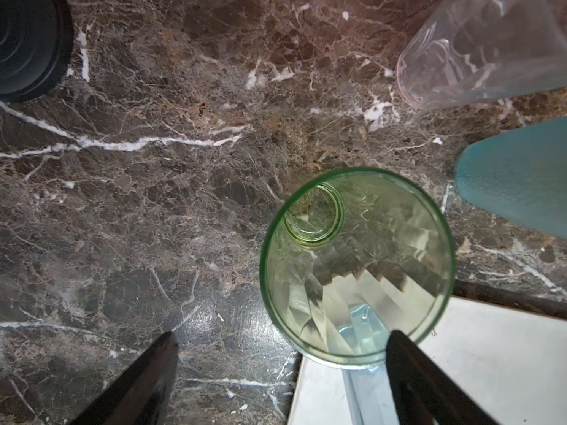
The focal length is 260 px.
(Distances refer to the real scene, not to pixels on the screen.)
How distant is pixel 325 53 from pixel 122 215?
23.4cm

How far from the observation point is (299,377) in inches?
10.26

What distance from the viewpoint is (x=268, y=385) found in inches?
10.72

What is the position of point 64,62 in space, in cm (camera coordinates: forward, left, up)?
(21.3, 19.0, 12.2)

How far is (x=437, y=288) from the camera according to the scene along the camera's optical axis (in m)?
0.114

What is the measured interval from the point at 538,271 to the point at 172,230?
1.196ft

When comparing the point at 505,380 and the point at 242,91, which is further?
the point at 505,380

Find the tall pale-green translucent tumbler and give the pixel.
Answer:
(356, 266)

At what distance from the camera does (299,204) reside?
0.244 meters

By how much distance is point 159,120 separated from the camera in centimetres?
22.8

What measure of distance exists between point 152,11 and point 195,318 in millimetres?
267

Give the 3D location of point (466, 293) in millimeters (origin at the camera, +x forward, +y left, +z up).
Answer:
(264, -183, -75)

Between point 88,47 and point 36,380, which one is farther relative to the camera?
point 36,380

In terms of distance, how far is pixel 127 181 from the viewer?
0.235 metres

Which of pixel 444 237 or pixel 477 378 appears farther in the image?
pixel 477 378

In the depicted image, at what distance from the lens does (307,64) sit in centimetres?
22.5

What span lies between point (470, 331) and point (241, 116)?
0.988ft

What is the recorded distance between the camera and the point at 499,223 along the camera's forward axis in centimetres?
25.4
